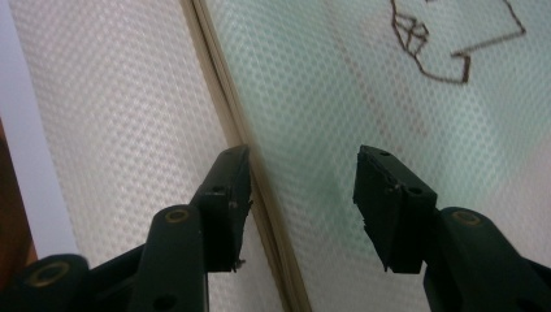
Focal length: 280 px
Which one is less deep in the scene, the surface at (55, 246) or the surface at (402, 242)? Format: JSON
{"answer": "surface at (402, 242)"}
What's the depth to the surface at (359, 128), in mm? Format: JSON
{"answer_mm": 144}
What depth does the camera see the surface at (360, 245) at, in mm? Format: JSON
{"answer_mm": 139}
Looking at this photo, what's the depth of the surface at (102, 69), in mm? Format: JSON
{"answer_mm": 136}
